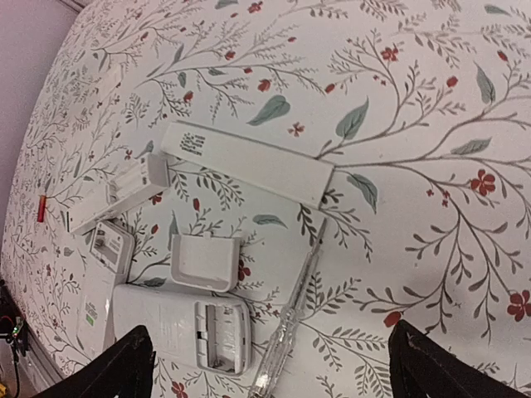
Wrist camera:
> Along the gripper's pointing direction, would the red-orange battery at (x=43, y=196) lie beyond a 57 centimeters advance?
No.
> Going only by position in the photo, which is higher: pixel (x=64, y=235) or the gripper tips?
Pixel (x=64, y=235).
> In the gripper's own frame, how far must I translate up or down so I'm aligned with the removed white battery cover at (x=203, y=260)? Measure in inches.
Down: 1.5 inches.
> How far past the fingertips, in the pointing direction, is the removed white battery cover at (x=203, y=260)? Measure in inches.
3.8 inches.
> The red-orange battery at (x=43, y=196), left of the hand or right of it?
Left.
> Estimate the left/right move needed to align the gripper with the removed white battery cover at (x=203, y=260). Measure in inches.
Left: 1.8 inches.
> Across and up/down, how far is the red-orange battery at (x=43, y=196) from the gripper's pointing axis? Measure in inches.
Left: 13.7 inches / down: 2.4 inches.
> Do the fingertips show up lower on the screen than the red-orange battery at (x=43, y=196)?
Yes.
